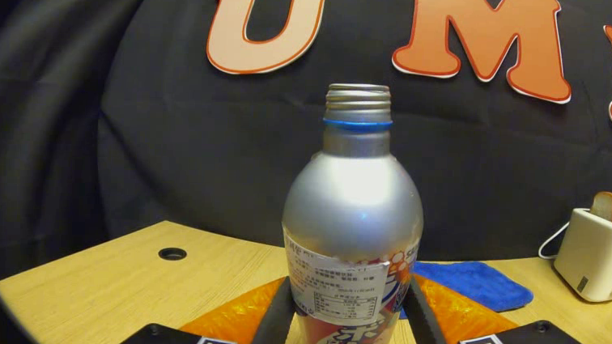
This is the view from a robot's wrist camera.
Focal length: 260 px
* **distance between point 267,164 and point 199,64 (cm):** 26.3
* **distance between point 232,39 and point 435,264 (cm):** 56.7
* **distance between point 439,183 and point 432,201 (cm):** 3.5
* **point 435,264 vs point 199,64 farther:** point 199,64
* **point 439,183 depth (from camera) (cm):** 35.9
